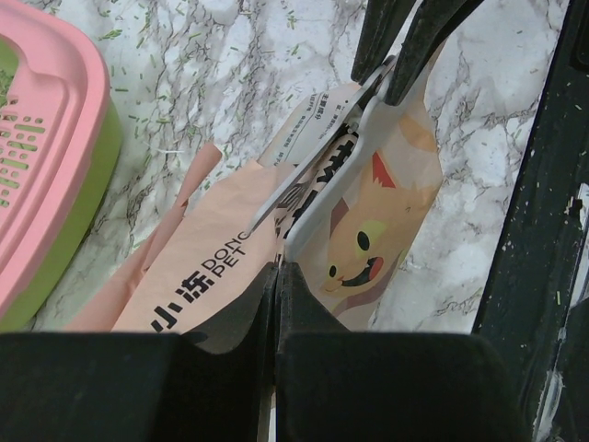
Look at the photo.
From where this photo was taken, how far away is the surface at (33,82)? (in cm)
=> 24
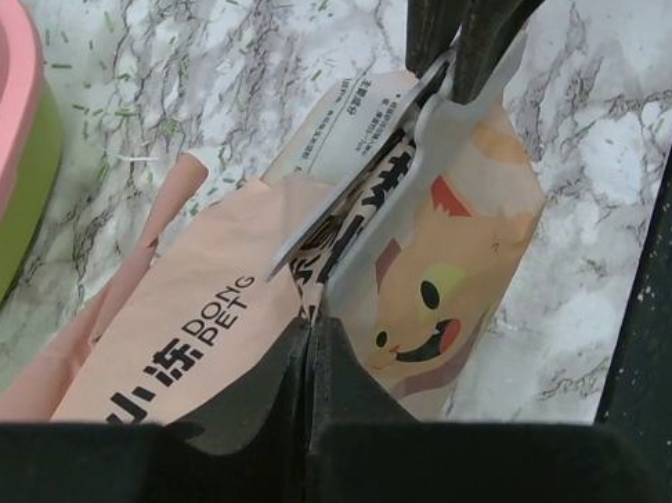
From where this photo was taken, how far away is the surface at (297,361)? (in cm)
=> 11
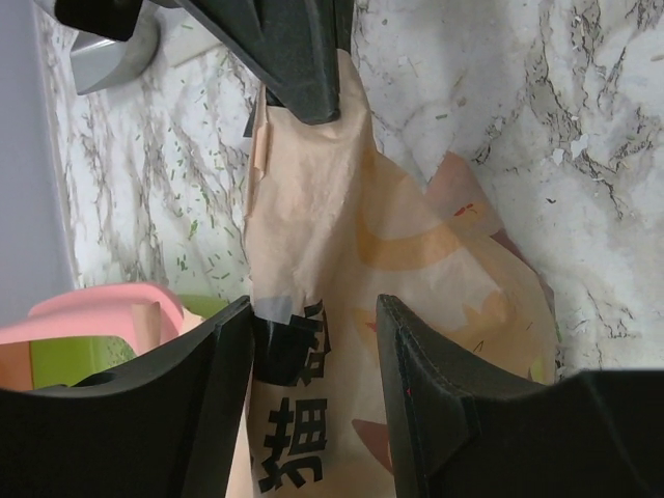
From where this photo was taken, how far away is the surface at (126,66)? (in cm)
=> 42
